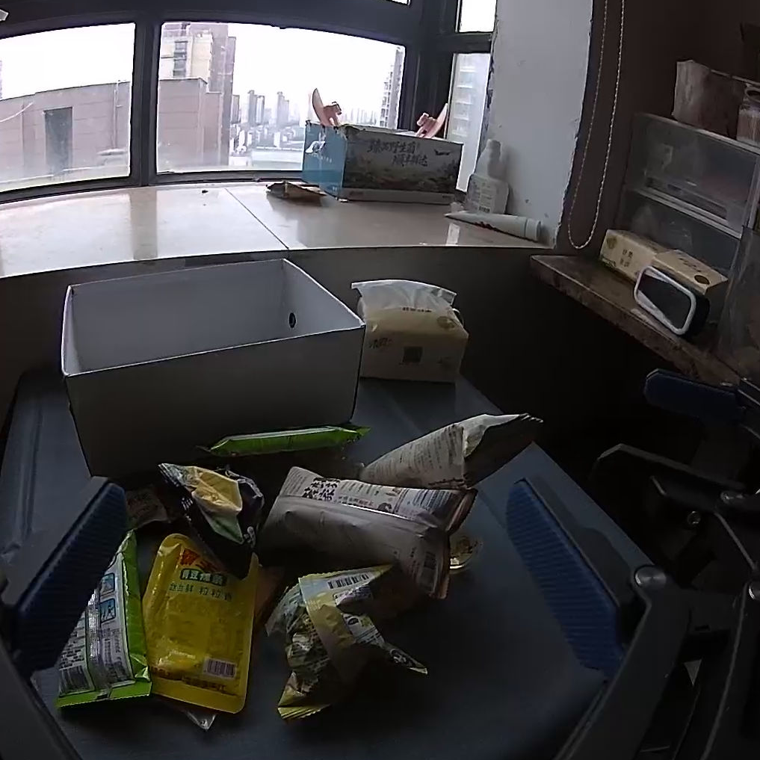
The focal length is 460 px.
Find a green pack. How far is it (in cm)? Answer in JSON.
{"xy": [314, 438], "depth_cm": 38.8}
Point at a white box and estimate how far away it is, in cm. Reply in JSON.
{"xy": [172, 360], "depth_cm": 37.3}
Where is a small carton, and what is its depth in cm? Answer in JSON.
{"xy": [347, 161], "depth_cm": 89.1}
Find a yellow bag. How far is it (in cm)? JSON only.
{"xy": [198, 610], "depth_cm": 26.1}
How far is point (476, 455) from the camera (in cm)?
27.0
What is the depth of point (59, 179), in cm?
92.3
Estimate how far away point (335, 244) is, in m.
0.656
